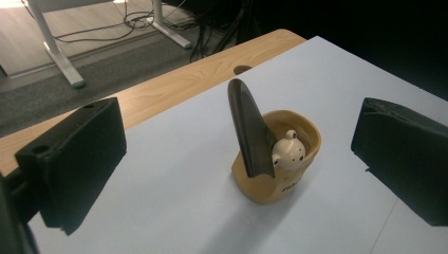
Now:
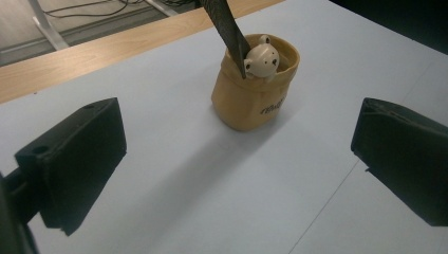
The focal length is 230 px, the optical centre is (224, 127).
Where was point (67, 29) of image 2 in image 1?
[75, 53]
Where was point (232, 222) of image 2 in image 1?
out of view
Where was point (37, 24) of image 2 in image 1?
[47, 50]
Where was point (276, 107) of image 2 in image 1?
[296, 183]
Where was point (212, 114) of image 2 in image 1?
[232, 184]
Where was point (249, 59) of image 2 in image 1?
[277, 155]
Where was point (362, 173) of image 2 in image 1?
[384, 249]
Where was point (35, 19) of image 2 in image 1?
[45, 44]
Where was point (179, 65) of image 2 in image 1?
[196, 126]
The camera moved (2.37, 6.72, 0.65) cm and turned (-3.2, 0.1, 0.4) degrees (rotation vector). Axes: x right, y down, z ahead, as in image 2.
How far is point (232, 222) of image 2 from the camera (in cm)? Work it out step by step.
Match in image 1: out of view, so can't triangulate
Depth ~ 19.7 cm
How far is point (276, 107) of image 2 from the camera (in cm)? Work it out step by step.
Match in image 1: (296, 183)
Lens distortion: small
Without the rotation = (296, 183) rotated by (3.2, -0.1, -0.4) degrees = (295, 169)
Shift in y = 169 - 107 = 62 px
Pixels from centre = 169 - 127 = 42 px
Depth = (focal length * move down - pixels from centre * move ahead) / shift = (230 * 6.72 - 42 * 0.65) / 62 = (1545.6 - 27.3) / 62 = 1518.3 / 62 = 24.5 cm
